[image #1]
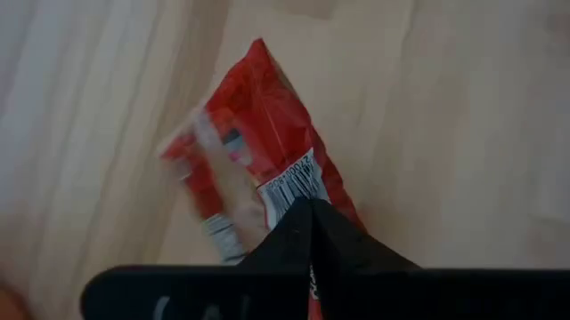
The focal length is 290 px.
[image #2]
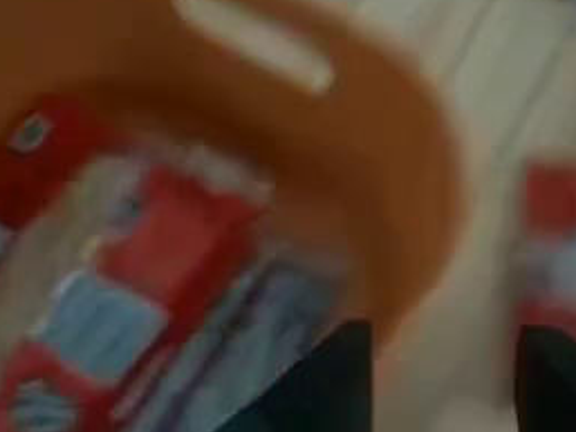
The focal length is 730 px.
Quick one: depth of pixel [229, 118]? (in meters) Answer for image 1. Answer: Roughly 0.132 meters from the viewpoint.
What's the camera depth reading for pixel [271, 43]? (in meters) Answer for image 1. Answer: Depth: 0.183 meters.
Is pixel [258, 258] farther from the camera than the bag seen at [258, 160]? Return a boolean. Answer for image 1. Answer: False
